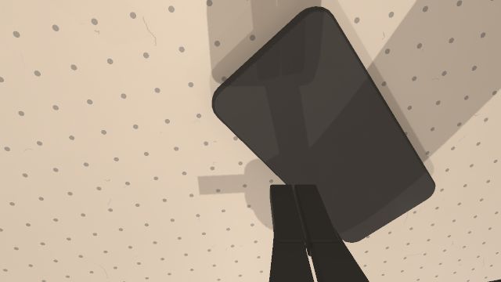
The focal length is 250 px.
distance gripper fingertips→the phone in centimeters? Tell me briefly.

The gap is 4.3 cm.

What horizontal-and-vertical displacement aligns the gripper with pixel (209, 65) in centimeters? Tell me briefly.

Just 3.9 cm to the left and 4.9 cm up.

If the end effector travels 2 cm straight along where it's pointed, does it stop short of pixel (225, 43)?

yes

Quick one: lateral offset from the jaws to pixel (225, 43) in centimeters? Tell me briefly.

About 3.1 cm to the left, I think.

